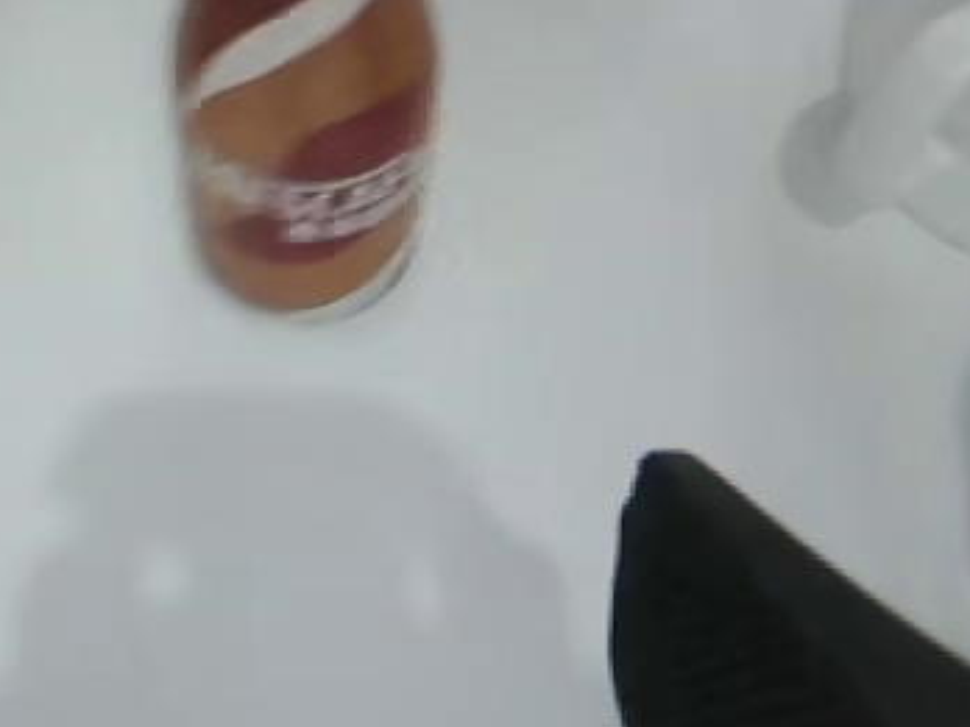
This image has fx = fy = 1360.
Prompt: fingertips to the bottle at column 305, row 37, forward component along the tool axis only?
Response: I'd say 12.7 cm.

